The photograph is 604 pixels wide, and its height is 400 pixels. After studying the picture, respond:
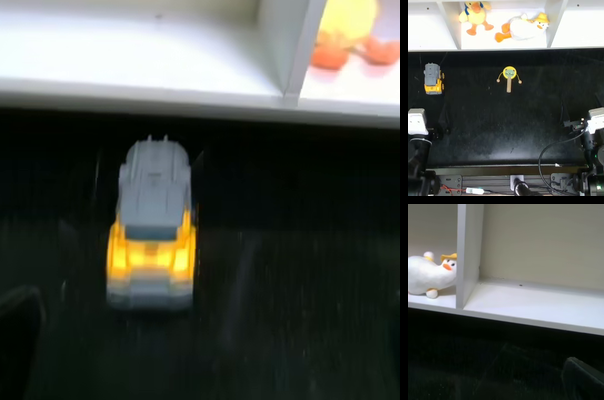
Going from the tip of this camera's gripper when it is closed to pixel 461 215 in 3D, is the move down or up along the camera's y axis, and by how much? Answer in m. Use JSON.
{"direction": "up", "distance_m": 0.157}

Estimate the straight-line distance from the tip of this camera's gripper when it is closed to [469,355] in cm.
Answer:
25.6

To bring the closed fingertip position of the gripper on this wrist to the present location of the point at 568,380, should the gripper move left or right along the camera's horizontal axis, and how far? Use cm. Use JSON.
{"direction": "right", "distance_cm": 4.7}

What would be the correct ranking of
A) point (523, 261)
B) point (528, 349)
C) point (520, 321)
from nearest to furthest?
point (520, 321)
point (528, 349)
point (523, 261)

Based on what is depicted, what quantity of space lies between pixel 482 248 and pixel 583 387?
1.374 feet

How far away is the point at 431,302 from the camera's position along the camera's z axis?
32.2cm

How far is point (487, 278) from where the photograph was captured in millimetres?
482

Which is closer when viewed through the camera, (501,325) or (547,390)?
(547,390)

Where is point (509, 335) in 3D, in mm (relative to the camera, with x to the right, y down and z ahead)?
(7, 76, 413)

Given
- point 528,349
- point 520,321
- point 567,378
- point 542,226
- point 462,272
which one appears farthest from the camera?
point 542,226

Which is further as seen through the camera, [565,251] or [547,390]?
[565,251]

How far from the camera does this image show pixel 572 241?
445 mm

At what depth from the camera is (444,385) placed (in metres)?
0.270

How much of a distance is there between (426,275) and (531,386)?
26.9 centimetres

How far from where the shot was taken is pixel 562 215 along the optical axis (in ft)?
1.383

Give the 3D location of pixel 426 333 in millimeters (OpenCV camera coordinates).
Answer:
(-178, 70, 376)

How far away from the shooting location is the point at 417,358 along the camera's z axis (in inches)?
12.19

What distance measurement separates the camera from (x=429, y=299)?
1.086 feet

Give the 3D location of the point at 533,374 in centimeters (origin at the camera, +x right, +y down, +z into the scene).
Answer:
(4.7, 12.7, 32.2)

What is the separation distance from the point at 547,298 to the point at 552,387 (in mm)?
184

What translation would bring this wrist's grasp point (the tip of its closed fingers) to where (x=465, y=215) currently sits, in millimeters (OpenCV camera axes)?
(-44, -156, 154)

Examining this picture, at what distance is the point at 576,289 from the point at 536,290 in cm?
11.1

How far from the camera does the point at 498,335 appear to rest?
40.7 cm

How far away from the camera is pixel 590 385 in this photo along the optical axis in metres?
0.080

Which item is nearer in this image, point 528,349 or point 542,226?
point 528,349

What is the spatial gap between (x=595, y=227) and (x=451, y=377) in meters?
0.434

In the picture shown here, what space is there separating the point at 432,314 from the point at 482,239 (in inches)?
9.11
